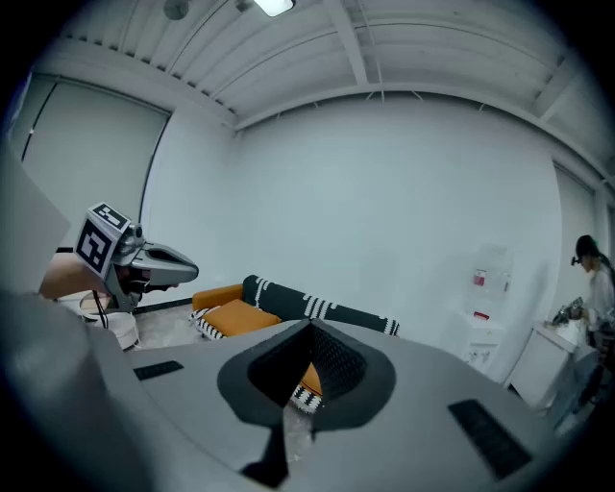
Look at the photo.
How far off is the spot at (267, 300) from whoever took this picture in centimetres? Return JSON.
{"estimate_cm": 137}
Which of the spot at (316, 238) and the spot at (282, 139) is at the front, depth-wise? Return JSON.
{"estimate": "spot at (316, 238)"}
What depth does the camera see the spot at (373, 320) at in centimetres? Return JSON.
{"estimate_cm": 97}
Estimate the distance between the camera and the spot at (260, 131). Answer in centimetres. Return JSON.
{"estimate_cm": 178}
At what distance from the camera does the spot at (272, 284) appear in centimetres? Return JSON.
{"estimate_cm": 144}
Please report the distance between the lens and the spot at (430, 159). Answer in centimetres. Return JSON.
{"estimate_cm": 86}
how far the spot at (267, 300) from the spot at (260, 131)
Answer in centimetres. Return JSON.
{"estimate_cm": 232}
